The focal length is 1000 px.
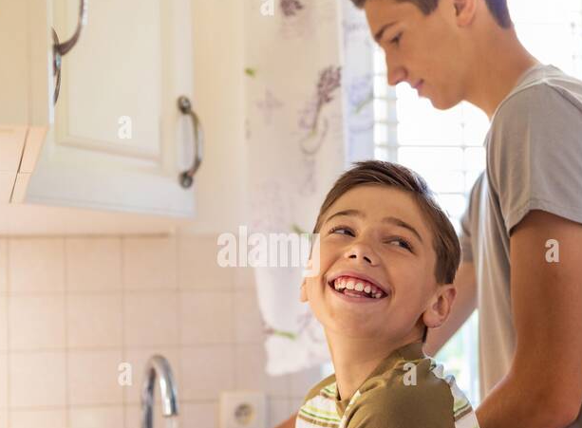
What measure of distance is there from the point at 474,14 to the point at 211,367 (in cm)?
73

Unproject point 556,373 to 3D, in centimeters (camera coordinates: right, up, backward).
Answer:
(23, -14, -88)

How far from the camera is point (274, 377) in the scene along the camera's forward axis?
156cm

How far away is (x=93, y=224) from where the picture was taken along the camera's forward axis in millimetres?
1384

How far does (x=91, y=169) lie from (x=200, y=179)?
39 cm

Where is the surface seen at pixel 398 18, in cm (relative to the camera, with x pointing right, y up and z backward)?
(12, 21, -111)

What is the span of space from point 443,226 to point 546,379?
0.16 meters

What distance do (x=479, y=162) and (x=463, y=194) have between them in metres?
0.07

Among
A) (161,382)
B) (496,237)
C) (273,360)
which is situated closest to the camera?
(496,237)

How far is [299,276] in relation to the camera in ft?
4.89

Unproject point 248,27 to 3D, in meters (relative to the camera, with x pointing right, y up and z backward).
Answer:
(-0.07, 0.29, -1.58)

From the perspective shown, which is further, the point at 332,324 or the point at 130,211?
the point at 130,211

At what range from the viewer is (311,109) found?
5.03 feet

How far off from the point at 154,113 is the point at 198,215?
0.92 feet

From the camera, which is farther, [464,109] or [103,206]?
[464,109]

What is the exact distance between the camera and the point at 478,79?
107cm

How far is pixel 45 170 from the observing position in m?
1.10

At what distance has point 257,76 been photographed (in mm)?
1559

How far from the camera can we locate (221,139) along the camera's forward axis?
1.61 meters

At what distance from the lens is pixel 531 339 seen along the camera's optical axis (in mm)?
885

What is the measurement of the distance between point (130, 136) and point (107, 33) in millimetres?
132

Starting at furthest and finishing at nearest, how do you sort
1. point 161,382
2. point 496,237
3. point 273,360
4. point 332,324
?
point 273,360 → point 161,382 → point 496,237 → point 332,324

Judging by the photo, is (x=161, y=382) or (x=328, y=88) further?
(x=328, y=88)
